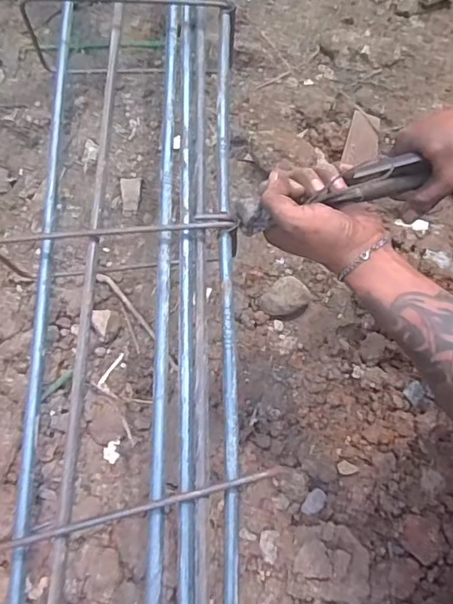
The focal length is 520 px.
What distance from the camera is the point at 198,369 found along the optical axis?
37.8 cm

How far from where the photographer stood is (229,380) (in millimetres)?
376

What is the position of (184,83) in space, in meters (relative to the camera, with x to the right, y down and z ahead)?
(-0.037, -0.198, 0.458)

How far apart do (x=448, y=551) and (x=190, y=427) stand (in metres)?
0.340

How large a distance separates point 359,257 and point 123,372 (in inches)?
13.39

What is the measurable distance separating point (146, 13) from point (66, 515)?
2.326ft

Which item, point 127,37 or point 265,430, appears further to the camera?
point 127,37

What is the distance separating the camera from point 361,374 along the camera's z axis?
583 mm

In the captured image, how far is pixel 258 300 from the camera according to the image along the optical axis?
620 mm

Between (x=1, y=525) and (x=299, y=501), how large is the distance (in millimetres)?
300

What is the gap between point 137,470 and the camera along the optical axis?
57.7 centimetres

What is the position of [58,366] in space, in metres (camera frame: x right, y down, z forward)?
(-0.191, 0.071, 0.617)

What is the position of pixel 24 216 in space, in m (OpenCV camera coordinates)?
(-0.259, -0.112, 0.678)

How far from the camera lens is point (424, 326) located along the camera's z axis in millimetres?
360

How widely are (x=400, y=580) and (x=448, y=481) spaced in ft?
0.361

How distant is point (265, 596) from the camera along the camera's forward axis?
20.91 inches

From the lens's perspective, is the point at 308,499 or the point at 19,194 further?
the point at 19,194

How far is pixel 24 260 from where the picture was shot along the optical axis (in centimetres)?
66.0

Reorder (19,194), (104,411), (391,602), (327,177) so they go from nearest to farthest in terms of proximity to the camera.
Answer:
(327,177) → (391,602) → (104,411) → (19,194)

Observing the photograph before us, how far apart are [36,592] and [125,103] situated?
58.3cm

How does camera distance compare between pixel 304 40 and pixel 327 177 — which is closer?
pixel 327 177

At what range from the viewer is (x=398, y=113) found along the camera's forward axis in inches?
27.05

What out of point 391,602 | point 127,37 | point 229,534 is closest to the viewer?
point 229,534
